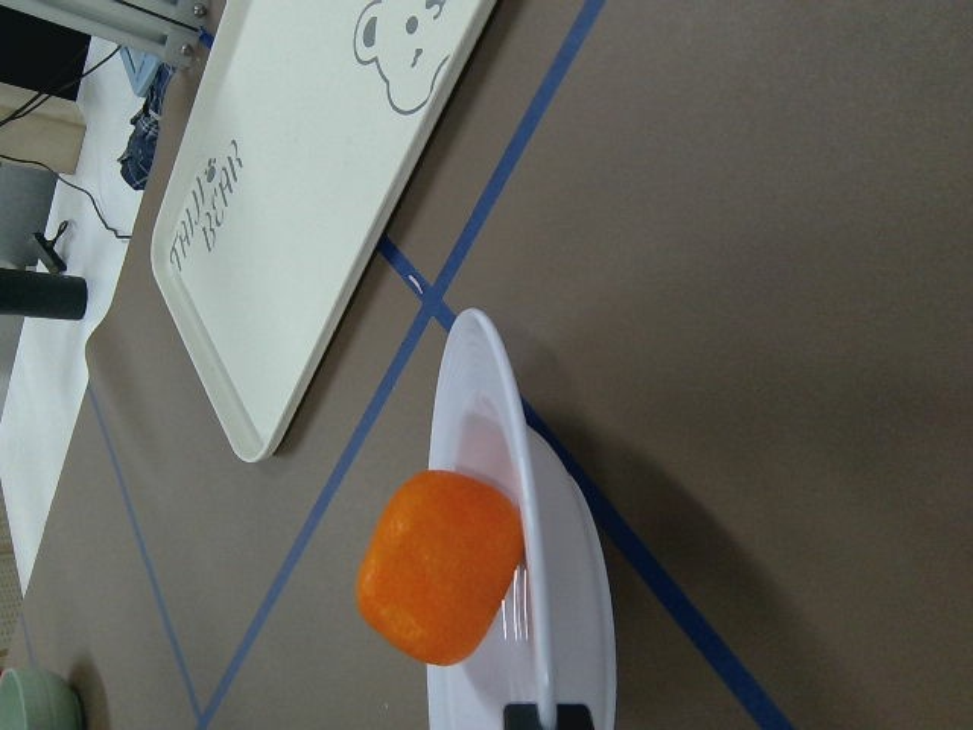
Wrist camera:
<question>what's the real distance the plate near 545,654 to the orange near 444,554
I need it in cm. Answer in a sentence.</question>
<answer>It's about 6.6 centimetres.</answer>
<question>Quick one: depth of the plate near 545,654? I need it in cm. Tell me briefly.</question>
<answer>About 14.7 centimetres.</answer>
<question>Planning a pinch grasp on the orange near 444,554: how wide is it? I need it in cm. Tell me briefly.</question>
<answer>Best guess: 4.3 centimetres.</answer>
<question>From this vantage point, how far off is the orange near 444,554? I need it in cm. Tell me briefly.</question>
<answer>20.8 centimetres.</answer>
